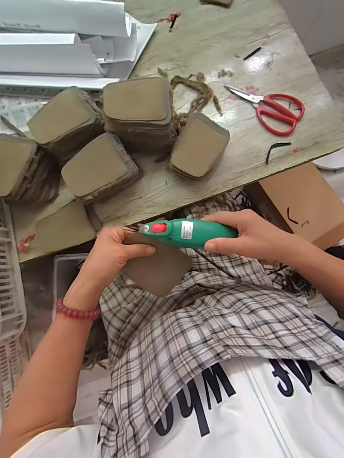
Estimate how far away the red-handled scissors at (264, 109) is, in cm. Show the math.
Edges: (227, 90), (301, 101)
Physical size across the view ~ 17.5 cm
Apparent size = sqrt((301 - 227)**2 + (101 - 90)**2) = 75 px
Focal length ~ 210 px
Depth = focal length * physical size / apparent size = 210 * 17.5 / 75 = 49.0 cm
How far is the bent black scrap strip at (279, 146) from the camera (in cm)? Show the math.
Edges: (265, 163), (290, 142)
Physical size across the view ~ 7.5 cm
Apparent size = sqrt((290 - 265)**2 + (163 - 142)**2) = 33 px
Depth = focal length * physical size / apparent size = 210 * 7.5 / 33 = 47.7 cm
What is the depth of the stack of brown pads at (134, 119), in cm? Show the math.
Edges: (139, 78), (139, 151)
Physical size across the view ~ 15.4 cm
Apparent size = 151 - 78 = 73 px
Depth = focal length * physical size / apparent size = 210 * 15.4 / 73 = 44.3 cm
